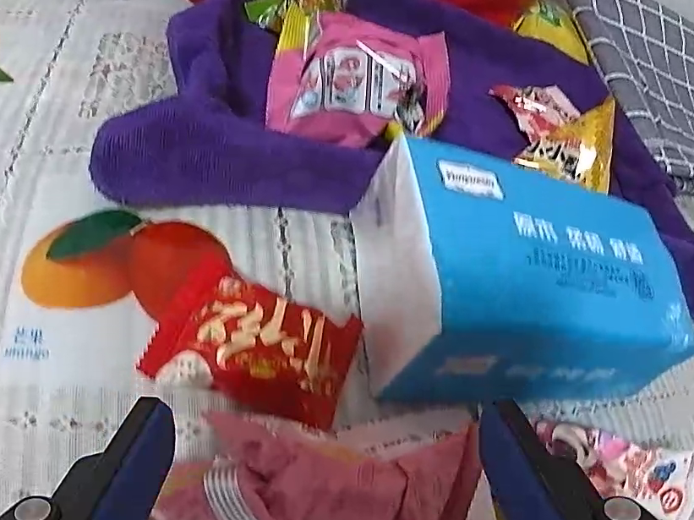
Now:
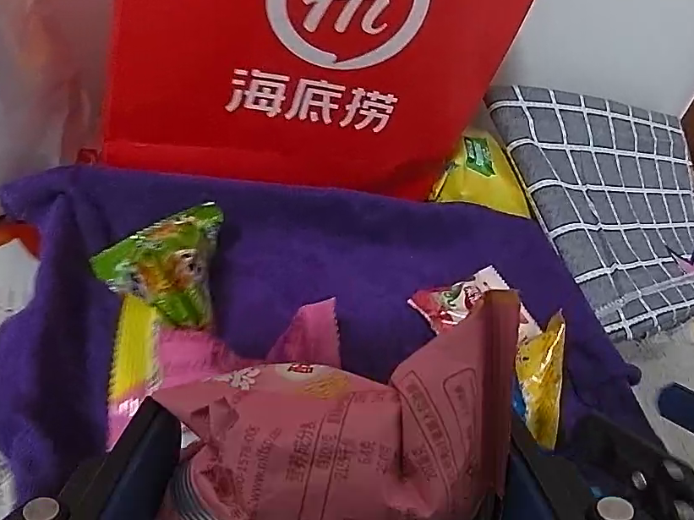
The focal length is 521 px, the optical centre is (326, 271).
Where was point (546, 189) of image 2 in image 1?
[603, 44]
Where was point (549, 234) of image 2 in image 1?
[604, 78]
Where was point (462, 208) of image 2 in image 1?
[534, 42]
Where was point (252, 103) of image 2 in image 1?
out of view
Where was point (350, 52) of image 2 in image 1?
out of view
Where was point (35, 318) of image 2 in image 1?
[214, 5]
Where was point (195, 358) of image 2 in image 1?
[353, 18]
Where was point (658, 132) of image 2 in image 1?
out of view
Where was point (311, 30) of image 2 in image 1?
out of view
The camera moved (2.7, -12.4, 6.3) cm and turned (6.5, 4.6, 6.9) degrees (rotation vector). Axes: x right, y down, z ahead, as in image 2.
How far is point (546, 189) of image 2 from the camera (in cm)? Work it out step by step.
Match in image 1: (603, 44)
Lens distortion: too large to triangulate
Estimated depth: about 37.1 cm
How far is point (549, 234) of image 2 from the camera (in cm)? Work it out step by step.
Match in image 1: (604, 78)
Lens distortion: too large to triangulate
Estimated depth: about 36.5 cm
